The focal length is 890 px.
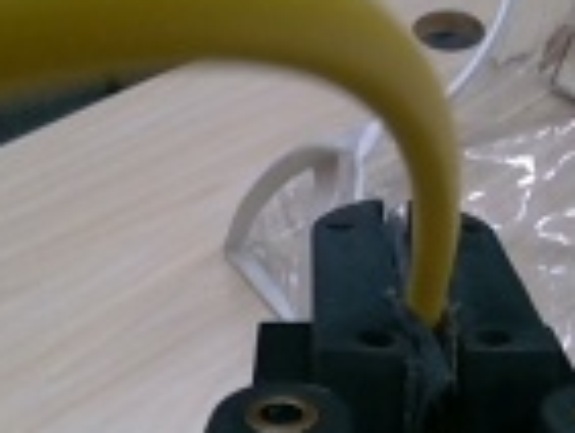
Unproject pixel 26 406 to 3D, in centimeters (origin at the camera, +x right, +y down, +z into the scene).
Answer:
(-12.5, 9.1, 42.8)

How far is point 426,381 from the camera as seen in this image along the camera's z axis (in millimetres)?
86

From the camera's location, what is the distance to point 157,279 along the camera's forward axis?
0.477 meters

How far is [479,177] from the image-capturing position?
20.06 inches

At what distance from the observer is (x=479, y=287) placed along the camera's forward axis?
0.094 meters

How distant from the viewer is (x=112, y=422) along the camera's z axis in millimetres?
418

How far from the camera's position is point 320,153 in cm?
32.8

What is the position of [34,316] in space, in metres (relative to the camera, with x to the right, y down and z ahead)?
(-0.131, 0.052, 0.465)

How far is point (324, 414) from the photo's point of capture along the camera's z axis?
74 millimetres

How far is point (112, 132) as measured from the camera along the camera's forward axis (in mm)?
563

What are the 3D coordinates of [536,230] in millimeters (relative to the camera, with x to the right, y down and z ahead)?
(136, 8, 481)

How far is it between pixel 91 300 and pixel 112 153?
11.4cm

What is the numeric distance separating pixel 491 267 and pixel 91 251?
41.4 cm

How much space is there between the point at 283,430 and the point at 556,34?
18.48 inches

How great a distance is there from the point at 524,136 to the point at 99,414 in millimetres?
294

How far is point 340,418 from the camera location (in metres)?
0.073

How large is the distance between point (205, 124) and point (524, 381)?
1.616 feet

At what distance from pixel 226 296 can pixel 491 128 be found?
197 mm
